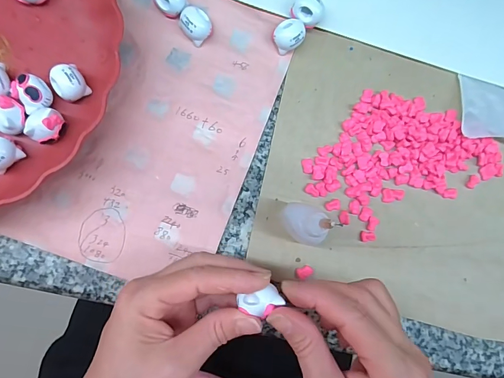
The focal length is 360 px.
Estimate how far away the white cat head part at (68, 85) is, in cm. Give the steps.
Opposite edges: (56, 64), (79, 100)
Physical span ~ 3.1 cm
Span in the image = sqrt((79 - 56)**2 + (100 - 64)**2) = 43 px
Depth = focal length * physical span / span in the image = 360 * 3.1 / 43 = 26.0 cm
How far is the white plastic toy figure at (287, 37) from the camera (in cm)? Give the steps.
Opposite edges: (274, 42), (305, 26)
Physical span ~ 2.9 cm
Span in the image = sqrt((305 - 274)**2 + (42 - 26)**2) = 35 px
Depth = focal length * physical span / span in the image = 360 * 2.9 / 35 = 29.8 cm
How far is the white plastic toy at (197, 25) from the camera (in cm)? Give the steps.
Opposite edges: (182, 10), (208, 37)
Physical span ~ 3.0 cm
Span in the image = sqrt((208 - 182)**2 + (37 - 10)**2) = 37 px
Depth = focal length * physical span / span in the image = 360 * 3.0 / 37 = 29.2 cm
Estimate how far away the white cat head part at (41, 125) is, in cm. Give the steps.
Opposite edges: (24, 124), (64, 124)
Physical span ~ 2.9 cm
Span in the image = 64 - 24 = 40 px
Depth = focal length * physical span / span in the image = 360 * 2.9 / 40 = 26.1 cm
